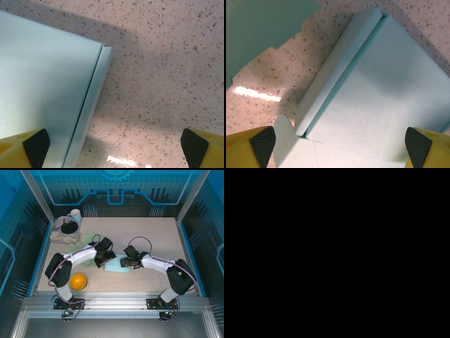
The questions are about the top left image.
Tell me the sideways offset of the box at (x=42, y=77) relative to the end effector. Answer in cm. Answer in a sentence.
Lining my fingers up with the box at (x=42, y=77) takes a sideways move of 5.0cm left.

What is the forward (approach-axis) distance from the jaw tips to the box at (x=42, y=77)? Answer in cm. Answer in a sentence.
Moving straight along its axis, the tool tip reaches the level of the box at (x=42, y=77) after 1.8cm.

